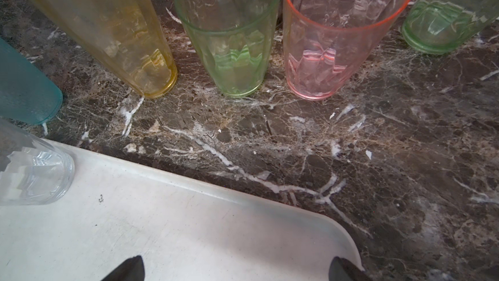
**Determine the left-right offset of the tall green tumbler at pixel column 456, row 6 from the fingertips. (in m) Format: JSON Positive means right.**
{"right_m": 0.195}

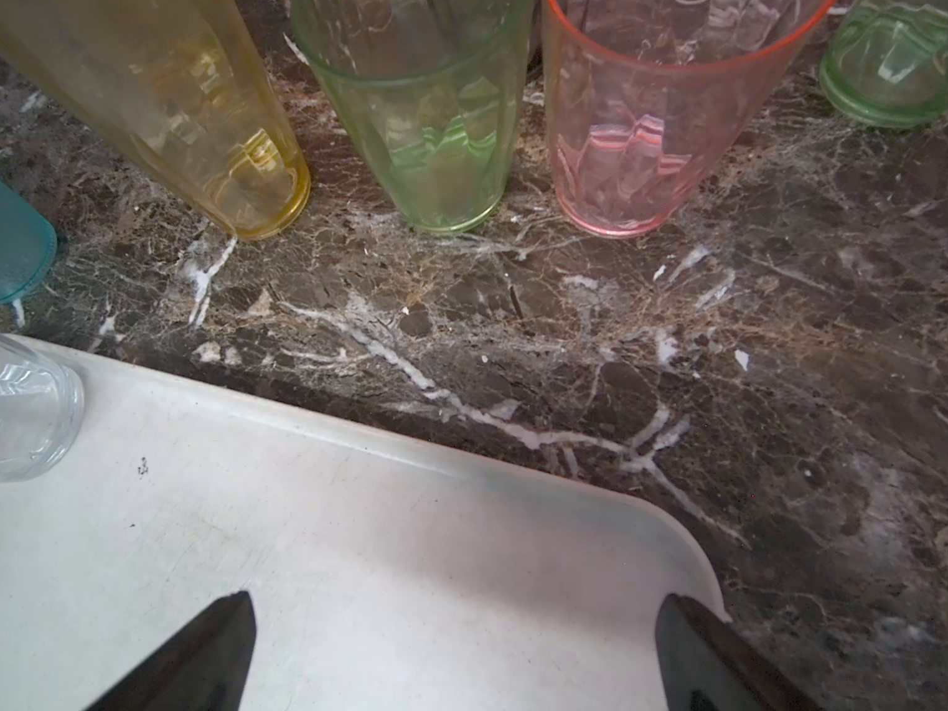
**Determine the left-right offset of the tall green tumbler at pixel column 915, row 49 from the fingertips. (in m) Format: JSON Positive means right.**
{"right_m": 0.192}

